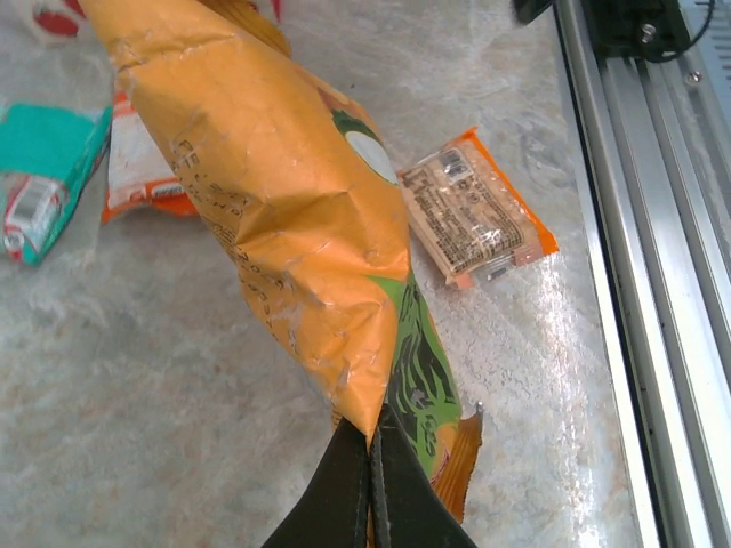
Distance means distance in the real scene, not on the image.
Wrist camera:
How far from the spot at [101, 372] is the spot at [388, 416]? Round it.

The distance is about 25 cm.

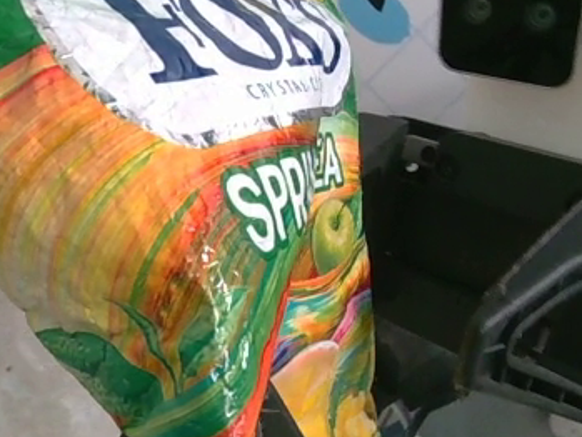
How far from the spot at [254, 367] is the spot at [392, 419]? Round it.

The distance is about 50 cm.

